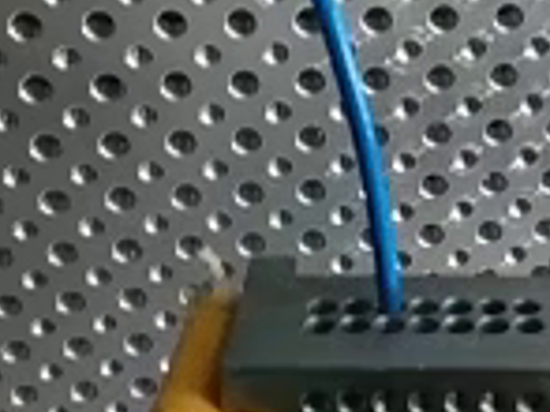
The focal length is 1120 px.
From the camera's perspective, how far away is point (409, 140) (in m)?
0.355

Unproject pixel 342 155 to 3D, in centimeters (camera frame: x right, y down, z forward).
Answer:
(2.1, -1.6, 35.8)

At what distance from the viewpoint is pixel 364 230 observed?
377 mm

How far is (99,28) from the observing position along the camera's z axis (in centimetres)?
33.5

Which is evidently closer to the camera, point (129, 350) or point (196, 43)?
point (196, 43)

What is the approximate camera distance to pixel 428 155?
1.175 ft

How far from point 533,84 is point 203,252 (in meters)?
0.121

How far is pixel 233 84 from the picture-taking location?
1.138 ft

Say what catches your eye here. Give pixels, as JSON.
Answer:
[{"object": "grey connector", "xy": [428, 346]}]

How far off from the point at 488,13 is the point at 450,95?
0.097 ft

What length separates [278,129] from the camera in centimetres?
35.1

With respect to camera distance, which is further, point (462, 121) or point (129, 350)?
point (129, 350)

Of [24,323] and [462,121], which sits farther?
[24,323]

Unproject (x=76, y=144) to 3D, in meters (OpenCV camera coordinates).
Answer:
(-0.060, -0.019, 0.352)

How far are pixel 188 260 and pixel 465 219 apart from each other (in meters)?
0.093

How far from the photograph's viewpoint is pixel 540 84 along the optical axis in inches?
13.56

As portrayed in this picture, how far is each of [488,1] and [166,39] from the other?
0.313 ft

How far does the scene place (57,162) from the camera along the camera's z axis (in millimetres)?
356
